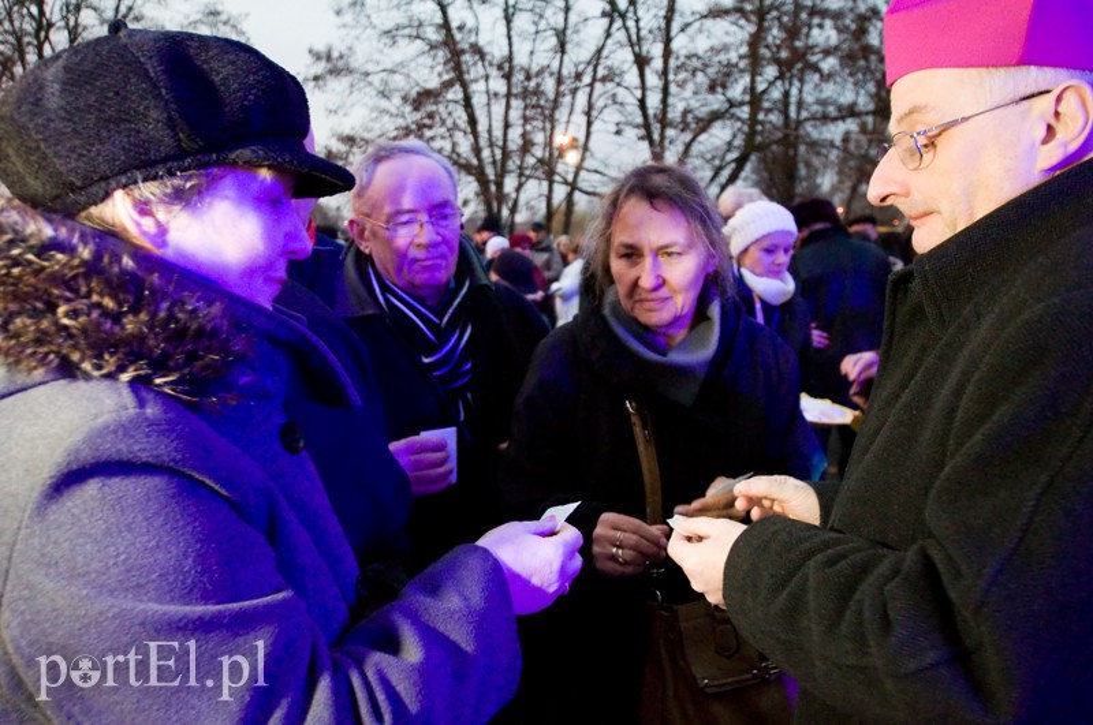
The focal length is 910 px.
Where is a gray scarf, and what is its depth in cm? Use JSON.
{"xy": [674, 361], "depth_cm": 118.2}
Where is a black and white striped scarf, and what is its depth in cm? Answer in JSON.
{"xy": [432, 333], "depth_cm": 148.9}
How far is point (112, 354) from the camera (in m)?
0.670
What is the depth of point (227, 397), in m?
0.717
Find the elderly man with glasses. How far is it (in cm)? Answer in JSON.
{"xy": [433, 342], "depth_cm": 148.1}
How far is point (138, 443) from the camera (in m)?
0.652
